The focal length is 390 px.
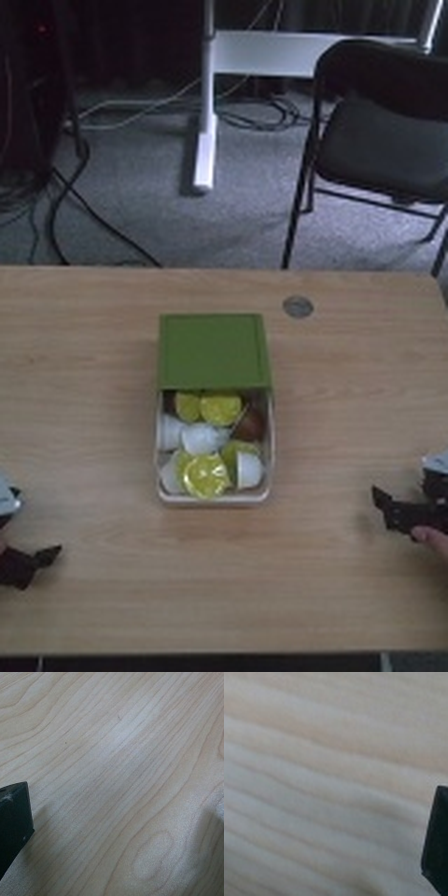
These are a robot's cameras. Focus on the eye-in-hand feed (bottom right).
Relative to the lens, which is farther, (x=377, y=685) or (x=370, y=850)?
(x=377, y=685)

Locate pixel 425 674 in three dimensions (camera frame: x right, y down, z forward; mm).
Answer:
(35, -44, 172)

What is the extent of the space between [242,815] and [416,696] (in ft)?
0.28

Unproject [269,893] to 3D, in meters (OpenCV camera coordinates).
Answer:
(-0.020, 0.033, 0.114)

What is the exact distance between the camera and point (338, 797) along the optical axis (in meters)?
0.14

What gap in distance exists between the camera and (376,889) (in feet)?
0.40

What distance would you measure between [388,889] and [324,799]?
1.36 inches

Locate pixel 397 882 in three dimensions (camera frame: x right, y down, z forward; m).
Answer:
(0.018, 0.030, 0.124)

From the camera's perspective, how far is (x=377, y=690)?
163 millimetres

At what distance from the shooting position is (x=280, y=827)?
0.12 metres

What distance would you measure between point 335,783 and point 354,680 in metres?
0.05

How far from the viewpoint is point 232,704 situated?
0.15 metres

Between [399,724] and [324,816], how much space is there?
50 millimetres

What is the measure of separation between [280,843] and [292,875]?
1.1 centimetres

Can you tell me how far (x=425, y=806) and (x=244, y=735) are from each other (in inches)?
2.65

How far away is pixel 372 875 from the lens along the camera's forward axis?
0.12 metres

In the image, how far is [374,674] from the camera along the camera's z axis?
167 mm

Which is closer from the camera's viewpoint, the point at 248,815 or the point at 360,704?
the point at 248,815

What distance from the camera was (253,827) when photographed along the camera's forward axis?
0.404 ft

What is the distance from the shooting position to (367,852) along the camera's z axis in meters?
0.13
